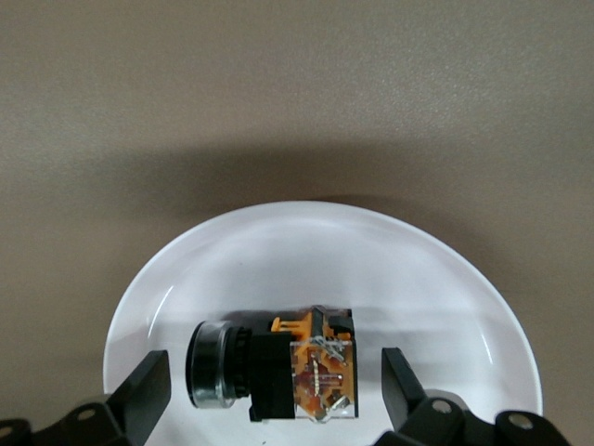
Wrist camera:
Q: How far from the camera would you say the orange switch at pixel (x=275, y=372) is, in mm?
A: Approximately 138 mm.
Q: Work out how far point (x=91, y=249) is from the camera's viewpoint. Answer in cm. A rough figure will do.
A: Approximately 17 cm.
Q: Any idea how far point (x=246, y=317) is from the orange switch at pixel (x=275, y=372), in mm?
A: Approximately 33 mm.
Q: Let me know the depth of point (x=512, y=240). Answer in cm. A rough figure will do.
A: Approximately 14 cm.
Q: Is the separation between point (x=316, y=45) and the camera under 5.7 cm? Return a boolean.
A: False
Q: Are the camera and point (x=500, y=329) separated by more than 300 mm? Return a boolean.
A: False
